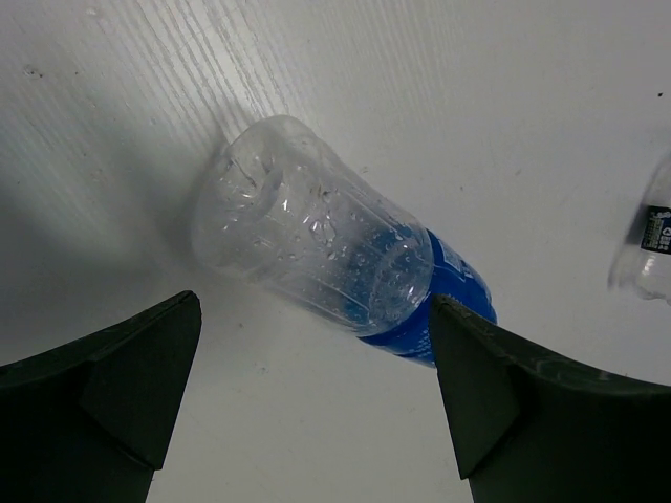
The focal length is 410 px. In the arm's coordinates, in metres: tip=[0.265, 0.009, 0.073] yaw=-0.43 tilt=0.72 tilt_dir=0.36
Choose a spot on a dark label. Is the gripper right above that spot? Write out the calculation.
Dark label: at (657, 227)
Where the gripper would land: (248, 247)
Gap right in the image ≈ 0.369 m
Gap up in the image ≈ -0.046 m, after correcting for the viewing angle (in raw pixels, the point is above the landing spot)
Image right, in the arm's axes = (cos(yaw), sin(yaw)) = (cos(-0.43), sin(-0.43)) = (0.909, -0.417)
Image up, in the arm's axes = (-sin(yaw), cos(yaw)) = (0.417, 0.909)
Move = gap right × image right + gap up × image up = 0.369 × (0.909, -0.417) + (-0.046) × (0.417, 0.909) = (0.316, -0.196) m
New position = tip + move = (0.265, 0.009) + (0.316, -0.196) = (0.581, -0.187) m
Distance to move = √(0.316² + (-0.196)²) = 0.372 m
Lined up (within 0.02 m)? 0.372 ≥ 0.02, so no
